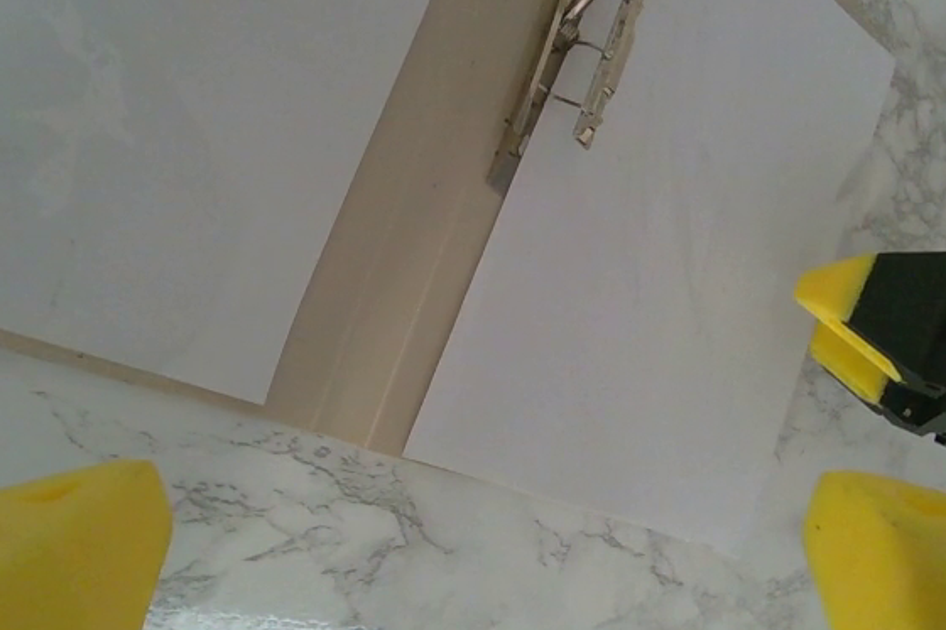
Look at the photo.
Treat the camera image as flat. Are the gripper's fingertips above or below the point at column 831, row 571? The gripper's fingertips appear above the point at column 831, row 571 in the camera image.
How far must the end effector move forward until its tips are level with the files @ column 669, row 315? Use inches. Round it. The gripper's remaining advance to be level with the files @ column 669, row 315 is 8in.
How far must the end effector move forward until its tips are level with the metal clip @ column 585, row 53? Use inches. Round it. The gripper's remaining advance to be level with the metal clip @ column 585, row 53 is 8in.
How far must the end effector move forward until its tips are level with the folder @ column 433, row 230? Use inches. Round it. The gripper's remaining advance to be level with the folder @ column 433, row 230 is 6in.
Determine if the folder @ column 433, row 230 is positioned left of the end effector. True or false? true
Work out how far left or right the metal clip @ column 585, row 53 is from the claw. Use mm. Lining my fingers up with the metal clip @ column 585, row 53 takes a sideways move of 37mm to the right.
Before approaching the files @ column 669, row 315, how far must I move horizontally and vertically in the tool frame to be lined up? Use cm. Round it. Aligning the claw with the files @ column 669, row 315 in the gripper's frame takes 8cm to the right and 9cm down.
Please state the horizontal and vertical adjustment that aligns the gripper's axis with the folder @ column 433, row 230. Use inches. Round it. The in-plane displacement from the gripper axis to the folder @ column 433, row 230 amounts to 1in to the left and 1in down.
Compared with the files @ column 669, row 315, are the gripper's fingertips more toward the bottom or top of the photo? The gripper's fingertips are closer to the bottom edge than the files @ column 669, row 315.
